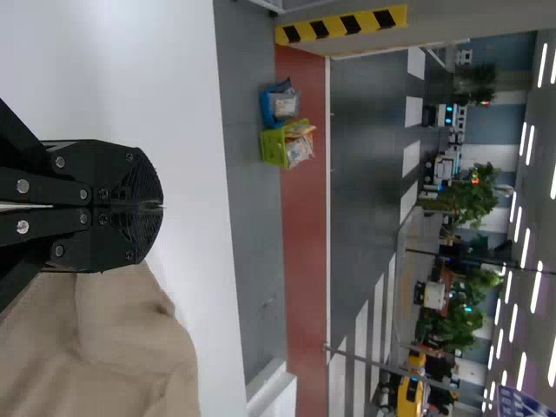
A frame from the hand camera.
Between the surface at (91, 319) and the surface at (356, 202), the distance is 3833mm.
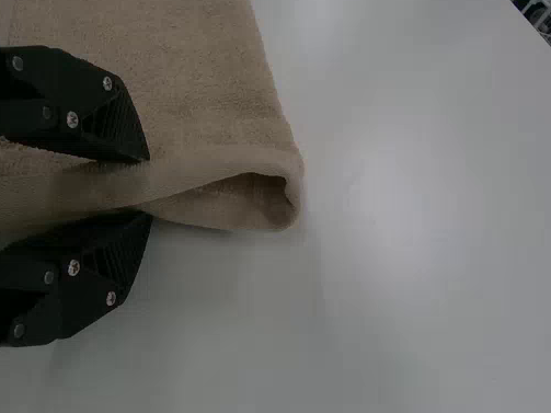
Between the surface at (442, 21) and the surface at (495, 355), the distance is 388mm.
